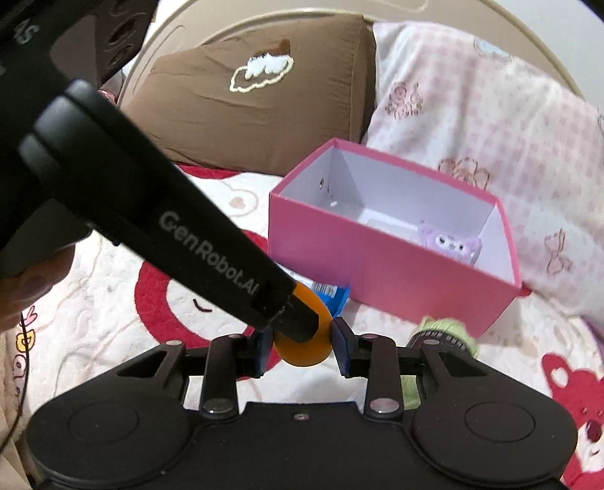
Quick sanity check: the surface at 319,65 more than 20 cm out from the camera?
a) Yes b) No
a) Yes
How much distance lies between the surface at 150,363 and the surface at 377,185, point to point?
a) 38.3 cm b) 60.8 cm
a) 38.3 cm
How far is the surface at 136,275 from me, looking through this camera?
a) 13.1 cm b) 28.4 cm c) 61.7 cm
b) 28.4 cm
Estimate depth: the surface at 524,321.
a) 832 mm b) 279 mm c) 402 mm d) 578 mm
b) 279 mm
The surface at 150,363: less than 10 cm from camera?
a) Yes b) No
a) Yes
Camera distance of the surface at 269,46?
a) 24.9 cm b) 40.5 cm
b) 40.5 cm
